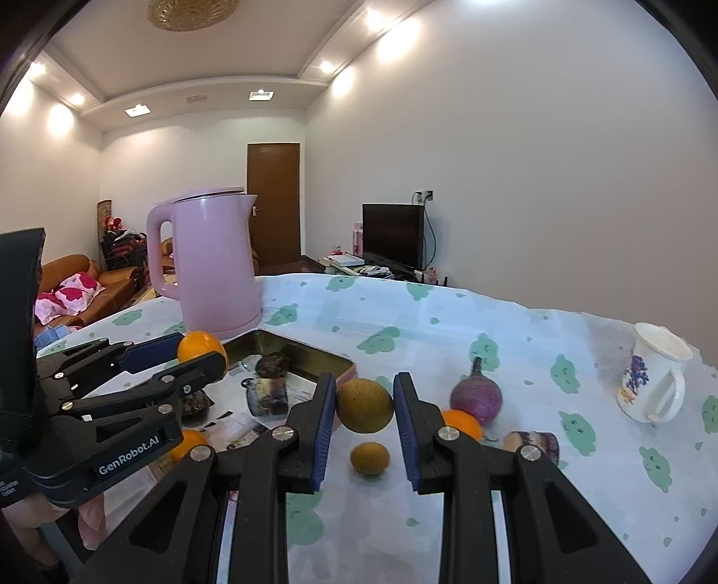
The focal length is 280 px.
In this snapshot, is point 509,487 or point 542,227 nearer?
point 509,487

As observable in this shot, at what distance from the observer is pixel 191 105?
2663 mm

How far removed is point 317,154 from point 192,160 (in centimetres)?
198.7

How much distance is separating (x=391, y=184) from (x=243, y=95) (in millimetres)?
2946

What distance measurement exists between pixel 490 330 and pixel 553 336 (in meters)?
0.096

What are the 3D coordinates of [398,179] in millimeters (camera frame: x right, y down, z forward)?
(281, -1030, 2009)

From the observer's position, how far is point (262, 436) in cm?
7.4

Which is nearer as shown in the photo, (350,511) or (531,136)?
(350,511)

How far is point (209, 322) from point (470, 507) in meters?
0.413

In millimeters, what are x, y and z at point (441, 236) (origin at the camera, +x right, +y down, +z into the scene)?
(519, -478, 1721)

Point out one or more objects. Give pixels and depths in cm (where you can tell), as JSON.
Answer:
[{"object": "little brown fruit", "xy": [369, 457], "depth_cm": 18.0}, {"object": "purple fruit", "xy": [477, 398], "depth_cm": 21.1}, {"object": "flowered white mug", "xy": [651, 378]}, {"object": "brownish-yellow round fruit", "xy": [365, 407], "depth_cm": 10.9}]

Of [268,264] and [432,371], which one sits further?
[268,264]

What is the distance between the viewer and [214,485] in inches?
2.37

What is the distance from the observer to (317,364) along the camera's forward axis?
11.13 inches

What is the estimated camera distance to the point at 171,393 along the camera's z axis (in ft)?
0.360

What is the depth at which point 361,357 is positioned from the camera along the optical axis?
0.348 metres

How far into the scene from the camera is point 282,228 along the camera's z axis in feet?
13.718

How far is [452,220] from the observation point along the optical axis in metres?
1.607
